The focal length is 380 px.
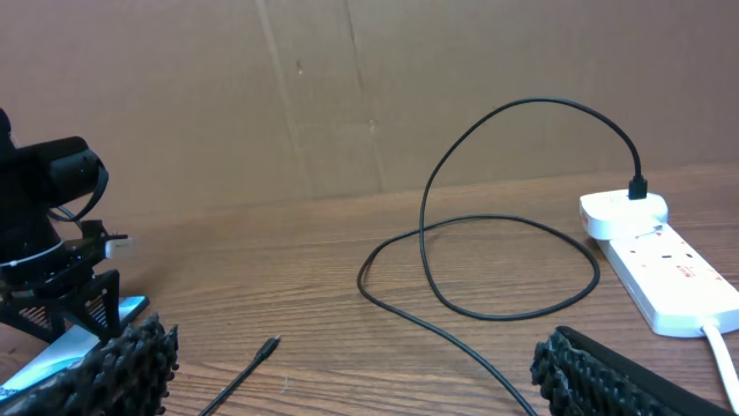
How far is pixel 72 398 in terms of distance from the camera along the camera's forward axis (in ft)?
0.202

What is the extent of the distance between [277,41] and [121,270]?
0.443 m

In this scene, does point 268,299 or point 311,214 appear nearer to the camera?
point 268,299

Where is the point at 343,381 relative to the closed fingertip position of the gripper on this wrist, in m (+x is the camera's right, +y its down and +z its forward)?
(-0.019, 0.112, 0.218)

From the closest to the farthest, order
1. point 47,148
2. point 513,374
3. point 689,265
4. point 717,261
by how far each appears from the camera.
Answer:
point 513,374 < point 689,265 < point 717,261 < point 47,148

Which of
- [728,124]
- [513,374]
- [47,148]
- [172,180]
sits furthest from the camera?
[172,180]

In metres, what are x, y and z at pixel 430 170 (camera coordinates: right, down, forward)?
(0.106, -0.059, 0.623)

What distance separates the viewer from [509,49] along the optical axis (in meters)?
0.521

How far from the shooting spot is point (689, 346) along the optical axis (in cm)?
27.8

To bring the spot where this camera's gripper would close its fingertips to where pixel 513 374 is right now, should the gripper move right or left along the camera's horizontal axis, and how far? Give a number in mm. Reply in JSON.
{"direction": "right", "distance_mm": 114}

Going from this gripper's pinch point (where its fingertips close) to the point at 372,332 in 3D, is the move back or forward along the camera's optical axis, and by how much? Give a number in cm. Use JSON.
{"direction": "forward", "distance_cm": 26.5}

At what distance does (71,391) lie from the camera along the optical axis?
62mm

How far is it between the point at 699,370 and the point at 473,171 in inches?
15.39

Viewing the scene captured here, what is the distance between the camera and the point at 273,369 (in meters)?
0.342

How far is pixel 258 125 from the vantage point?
66.4 cm

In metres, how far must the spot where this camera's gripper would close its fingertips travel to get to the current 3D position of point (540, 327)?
0.283

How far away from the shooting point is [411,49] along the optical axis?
551 mm

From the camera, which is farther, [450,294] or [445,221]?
[445,221]

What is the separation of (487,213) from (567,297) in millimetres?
186

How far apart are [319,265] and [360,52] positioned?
0.326 meters

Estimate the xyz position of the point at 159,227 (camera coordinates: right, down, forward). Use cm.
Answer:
(-40.6, 4.1, 73.4)

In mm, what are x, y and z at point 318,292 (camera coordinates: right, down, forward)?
(-55, 100, 433)

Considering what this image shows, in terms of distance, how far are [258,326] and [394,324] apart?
14.9 cm

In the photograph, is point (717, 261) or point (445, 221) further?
point (445, 221)

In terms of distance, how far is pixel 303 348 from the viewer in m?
0.357

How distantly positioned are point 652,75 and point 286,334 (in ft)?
1.858

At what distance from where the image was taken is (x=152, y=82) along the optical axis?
2.228ft
